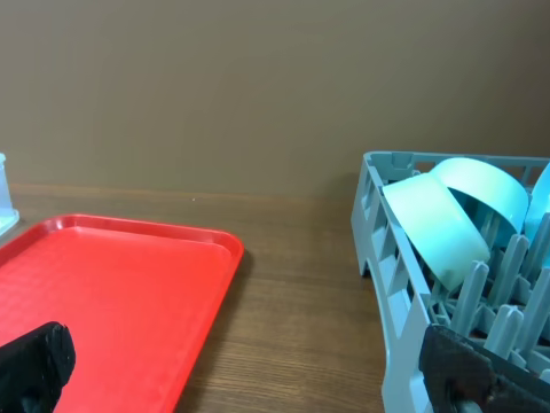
Operator: What's the range from the camera to pixel (320, 230)? (Unit: inches)
Robot: 21.3
Operator: Which is the closer of the two, pixel (351, 36) or pixel (246, 186)?
Robot: pixel (351, 36)
Operator: I need to know if pixel (89, 379) is closer than 30 in to the camera. Answer yes or no.
Robot: Yes
Operator: Please compute the straight-line distance between pixel (240, 46) and pixel (320, 230). (Unit: inches)
Robot: 11.5
Operator: How far does the camera sit from pixel (505, 343)? (Unit: inches)
Robot: 10.2
Operator: Using depth, how far is pixel (246, 186) from pixel (505, 343)? (Unit: inches)
Robot: 17.6
Operator: From the camera, how far is pixel (240, 46)? (Unit: inches)
Robot: 21.2
Operator: Not the pixel distance, the real one: how far is pixel (89, 379) from pixel (351, 36)? (Unit: inches)
Robot: 20.2
